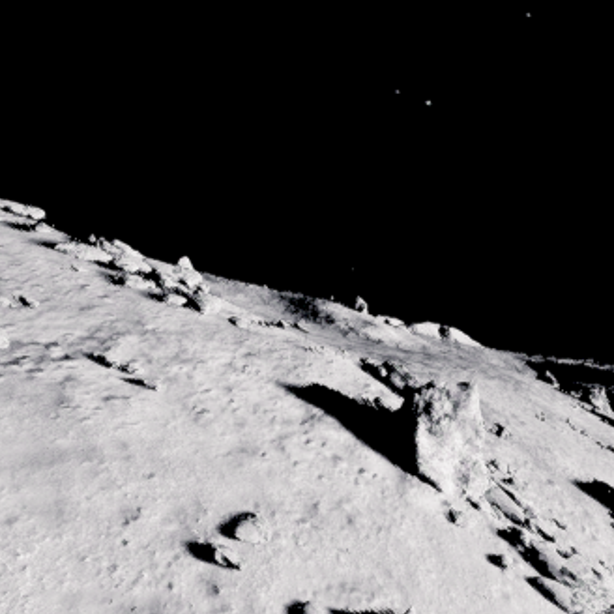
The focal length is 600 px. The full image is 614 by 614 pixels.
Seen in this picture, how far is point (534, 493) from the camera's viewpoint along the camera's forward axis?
21.5m

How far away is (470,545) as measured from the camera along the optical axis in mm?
14656

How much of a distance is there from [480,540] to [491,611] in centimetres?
324

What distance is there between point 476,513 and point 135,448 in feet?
32.8

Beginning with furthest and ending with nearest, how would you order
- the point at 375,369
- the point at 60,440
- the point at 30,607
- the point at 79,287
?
the point at 375,369, the point at 79,287, the point at 60,440, the point at 30,607

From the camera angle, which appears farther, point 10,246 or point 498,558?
point 10,246

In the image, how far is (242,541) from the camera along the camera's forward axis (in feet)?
35.3

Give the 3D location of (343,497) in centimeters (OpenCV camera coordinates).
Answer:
(91, 463, 1405)

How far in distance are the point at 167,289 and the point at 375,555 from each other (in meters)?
16.1

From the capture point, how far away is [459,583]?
12596 millimetres

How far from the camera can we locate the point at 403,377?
83.0 ft

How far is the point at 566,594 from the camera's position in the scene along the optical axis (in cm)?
1406

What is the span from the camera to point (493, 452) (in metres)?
24.0

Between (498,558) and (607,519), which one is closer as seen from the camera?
(498,558)

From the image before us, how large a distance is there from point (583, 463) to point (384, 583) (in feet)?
79.9

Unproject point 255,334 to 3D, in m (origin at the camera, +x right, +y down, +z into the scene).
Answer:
(-1.96, 1.23, 24.07)

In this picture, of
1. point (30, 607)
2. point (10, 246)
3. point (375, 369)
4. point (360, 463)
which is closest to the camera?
point (30, 607)

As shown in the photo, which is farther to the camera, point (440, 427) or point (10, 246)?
point (10, 246)

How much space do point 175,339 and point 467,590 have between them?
11.8 meters

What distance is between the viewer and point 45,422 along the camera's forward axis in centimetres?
1238

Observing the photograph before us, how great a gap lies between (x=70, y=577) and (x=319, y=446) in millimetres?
8453

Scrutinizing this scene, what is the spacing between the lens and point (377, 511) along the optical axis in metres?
14.1

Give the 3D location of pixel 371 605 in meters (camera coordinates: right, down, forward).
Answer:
(1.19, 5.46, 10.46)
